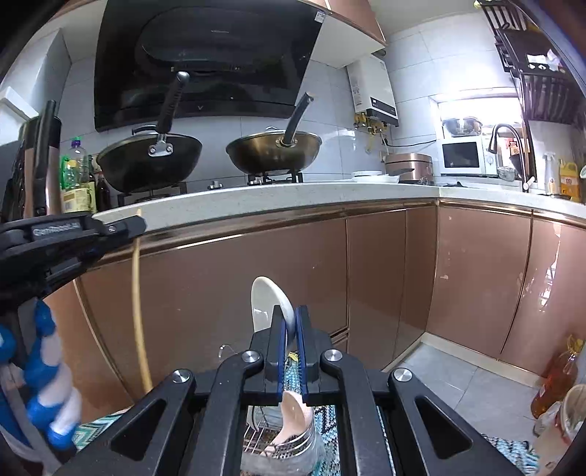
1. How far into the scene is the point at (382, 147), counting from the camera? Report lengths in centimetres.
136.5 centimetres, roughly.
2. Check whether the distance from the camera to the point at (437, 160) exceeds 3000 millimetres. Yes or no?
no
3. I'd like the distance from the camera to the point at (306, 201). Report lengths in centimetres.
Approximately 44.0 centimetres.
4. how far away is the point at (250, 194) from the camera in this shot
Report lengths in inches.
Somewhere near 14.8 inches.
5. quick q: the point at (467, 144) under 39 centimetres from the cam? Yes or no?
no
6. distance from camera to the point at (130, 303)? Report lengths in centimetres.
That's 30.0 centimetres.
